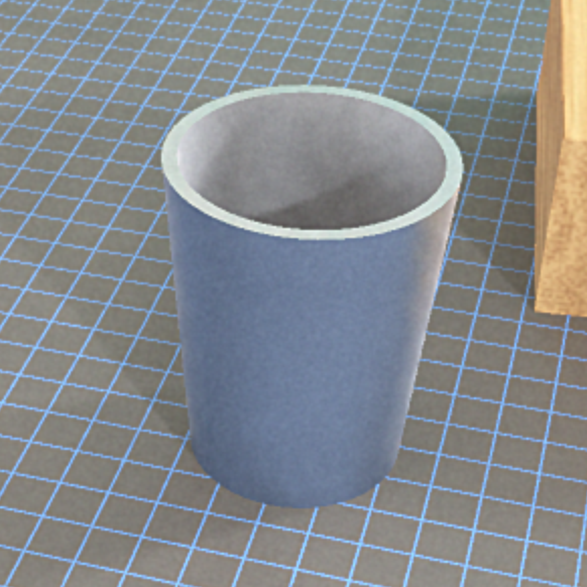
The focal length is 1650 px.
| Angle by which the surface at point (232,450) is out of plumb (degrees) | 5 |
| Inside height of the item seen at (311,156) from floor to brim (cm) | 8.1 |
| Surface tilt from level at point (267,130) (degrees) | 85 |
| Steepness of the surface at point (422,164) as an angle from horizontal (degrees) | 85 |
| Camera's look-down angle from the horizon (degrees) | 35 |
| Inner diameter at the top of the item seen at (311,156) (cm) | 6.2 |
